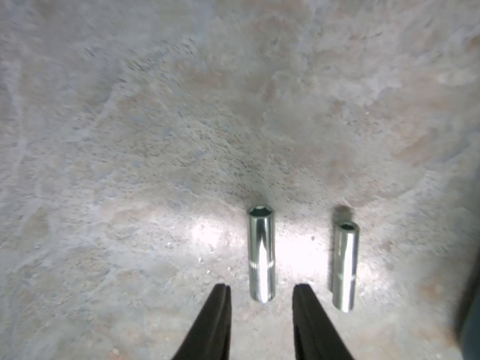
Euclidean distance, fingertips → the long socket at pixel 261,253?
Approx. 2.7 centimeters
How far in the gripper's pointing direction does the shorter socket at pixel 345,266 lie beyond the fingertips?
Approx. 1.9 centimeters
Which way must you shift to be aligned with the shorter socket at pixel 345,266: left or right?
Right
